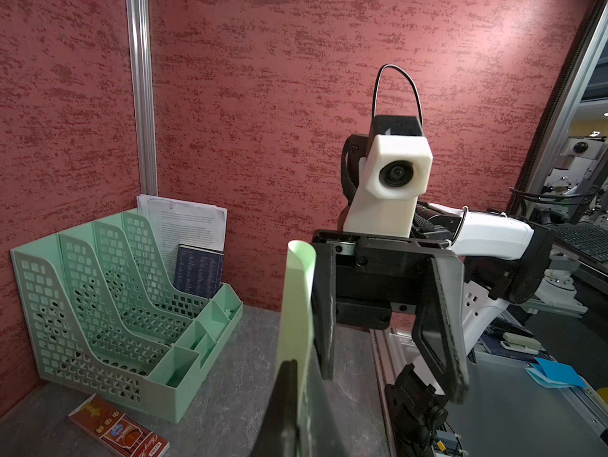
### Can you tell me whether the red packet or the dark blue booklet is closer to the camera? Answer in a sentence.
Measured from the camera, the closer of the red packet and the dark blue booklet is the red packet.

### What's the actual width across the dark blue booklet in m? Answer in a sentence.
The dark blue booklet has a width of 0.130 m.

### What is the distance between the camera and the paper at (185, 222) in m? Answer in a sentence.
The distance between the lens and the paper at (185, 222) is 0.730 m.

